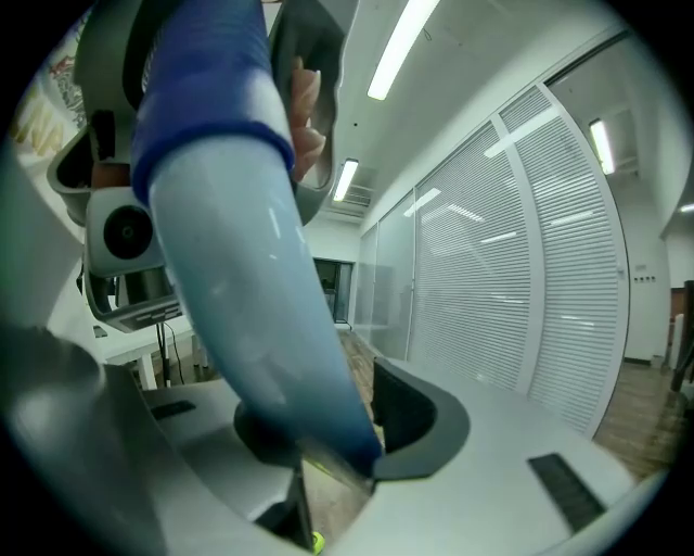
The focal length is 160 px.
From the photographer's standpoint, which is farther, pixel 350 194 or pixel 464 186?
pixel 350 194

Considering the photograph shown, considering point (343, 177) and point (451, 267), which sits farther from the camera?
point (343, 177)

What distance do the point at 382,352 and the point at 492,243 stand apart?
209.9 centimetres

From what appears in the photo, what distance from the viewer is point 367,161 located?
303.5 cm

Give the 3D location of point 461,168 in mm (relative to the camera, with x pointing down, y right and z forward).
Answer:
(-1020, 1012, 1158)

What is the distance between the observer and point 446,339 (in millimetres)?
1280

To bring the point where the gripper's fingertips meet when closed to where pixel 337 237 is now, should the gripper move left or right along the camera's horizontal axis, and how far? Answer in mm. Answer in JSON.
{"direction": "left", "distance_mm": 340}

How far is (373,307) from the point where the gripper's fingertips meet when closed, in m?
2.951

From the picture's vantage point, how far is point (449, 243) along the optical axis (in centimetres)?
134.7

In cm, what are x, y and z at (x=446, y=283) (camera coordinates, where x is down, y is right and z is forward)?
(3.1, 86.4, 136.1)

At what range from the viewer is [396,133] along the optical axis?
2.301m

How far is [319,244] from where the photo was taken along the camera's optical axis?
4282mm

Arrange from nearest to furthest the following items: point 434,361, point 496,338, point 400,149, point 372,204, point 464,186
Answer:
point 496,338 → point 464,186 → point 434,361 → point 400,149 → point 372,204

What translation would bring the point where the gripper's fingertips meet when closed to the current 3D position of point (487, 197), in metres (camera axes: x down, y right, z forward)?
(-0.680, 1.036, 0.835)

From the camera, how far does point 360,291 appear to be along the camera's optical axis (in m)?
3.888

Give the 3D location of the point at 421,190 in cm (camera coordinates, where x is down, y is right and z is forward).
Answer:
(-110.9, 87.2, 178.4)

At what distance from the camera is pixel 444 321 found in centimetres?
133.9

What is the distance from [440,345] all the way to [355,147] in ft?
11.664

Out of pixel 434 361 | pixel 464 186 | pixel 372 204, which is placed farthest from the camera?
pixel 372 204

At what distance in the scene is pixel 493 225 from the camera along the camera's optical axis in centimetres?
91.0

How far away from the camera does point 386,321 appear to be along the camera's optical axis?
2.413m

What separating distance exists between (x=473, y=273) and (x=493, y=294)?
24.4 centimetres

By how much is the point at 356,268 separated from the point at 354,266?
8.19 inches

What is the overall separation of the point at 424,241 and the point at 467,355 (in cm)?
121.4

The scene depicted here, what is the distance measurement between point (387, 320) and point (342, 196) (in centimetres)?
251.5

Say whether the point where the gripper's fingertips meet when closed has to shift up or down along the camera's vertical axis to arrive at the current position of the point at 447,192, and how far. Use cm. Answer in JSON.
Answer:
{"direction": "up", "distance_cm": 91.5}

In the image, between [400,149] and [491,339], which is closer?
[491,339]
